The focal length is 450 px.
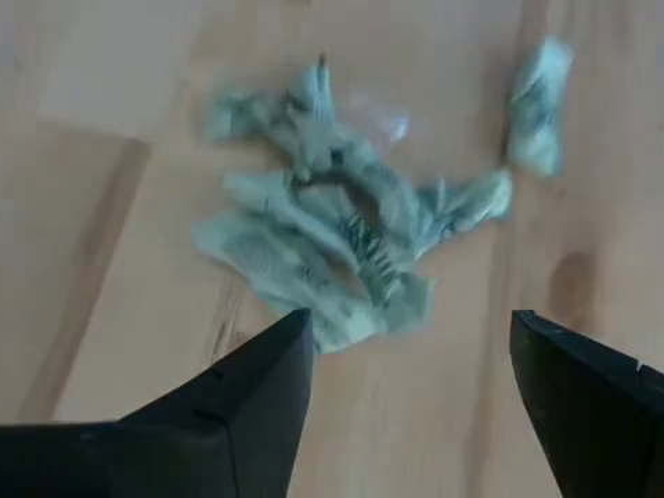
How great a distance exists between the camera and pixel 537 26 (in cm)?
17.8

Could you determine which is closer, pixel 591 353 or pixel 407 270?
pixel 591 353

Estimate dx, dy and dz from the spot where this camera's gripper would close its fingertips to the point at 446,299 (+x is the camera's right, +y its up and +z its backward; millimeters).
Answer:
(18, 2, -41)

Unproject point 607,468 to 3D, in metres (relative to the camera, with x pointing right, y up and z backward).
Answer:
(0.043, -0.034, -0.066)

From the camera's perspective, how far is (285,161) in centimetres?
16.0

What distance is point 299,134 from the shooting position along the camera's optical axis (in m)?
0.151

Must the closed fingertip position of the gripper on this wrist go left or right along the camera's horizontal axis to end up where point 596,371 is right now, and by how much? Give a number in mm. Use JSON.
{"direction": "right", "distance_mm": 22}

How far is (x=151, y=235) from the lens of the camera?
15.2 cm

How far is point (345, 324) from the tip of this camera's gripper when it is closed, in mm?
38

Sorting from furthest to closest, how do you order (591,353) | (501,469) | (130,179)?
(130,179) > (501,469) > (591,353)

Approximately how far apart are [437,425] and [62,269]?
0.420 ft

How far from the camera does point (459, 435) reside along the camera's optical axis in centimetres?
13.8

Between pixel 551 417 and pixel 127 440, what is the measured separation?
74mm

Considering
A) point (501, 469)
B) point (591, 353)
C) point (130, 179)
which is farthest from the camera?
point (130, 179)

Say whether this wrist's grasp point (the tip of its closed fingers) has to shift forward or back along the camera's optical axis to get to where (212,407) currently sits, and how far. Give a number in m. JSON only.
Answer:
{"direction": "back", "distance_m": 0.044}

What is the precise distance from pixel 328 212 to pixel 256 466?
90mm

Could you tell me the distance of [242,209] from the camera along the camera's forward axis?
0.154 metres

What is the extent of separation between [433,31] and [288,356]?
14.8 cm

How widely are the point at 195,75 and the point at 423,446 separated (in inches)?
5.89

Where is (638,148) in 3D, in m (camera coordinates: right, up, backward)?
(0.120, 0.039, -0.165)

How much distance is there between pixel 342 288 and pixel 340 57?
0.090 meters

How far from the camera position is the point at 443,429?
0.139m

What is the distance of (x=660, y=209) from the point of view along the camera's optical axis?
159 mm

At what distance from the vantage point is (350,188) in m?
0.152

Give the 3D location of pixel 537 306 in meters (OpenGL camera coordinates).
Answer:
(0.071, -0.020, -0.149)

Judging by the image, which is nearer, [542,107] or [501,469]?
[501,469]

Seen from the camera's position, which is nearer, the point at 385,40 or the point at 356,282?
the point at 356,282
